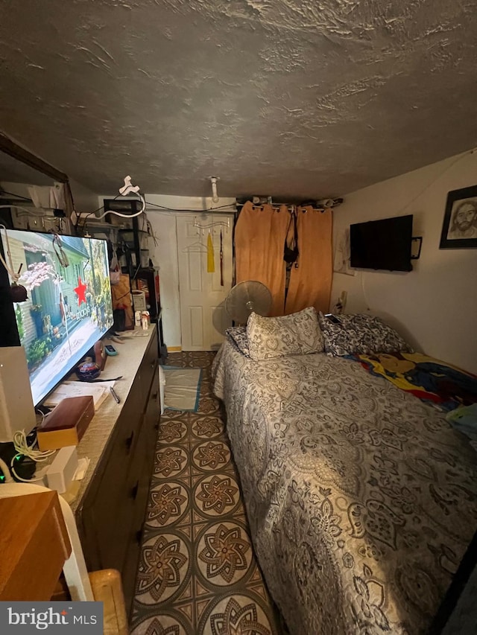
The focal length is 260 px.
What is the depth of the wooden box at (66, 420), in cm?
76.4
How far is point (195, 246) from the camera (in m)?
3.387
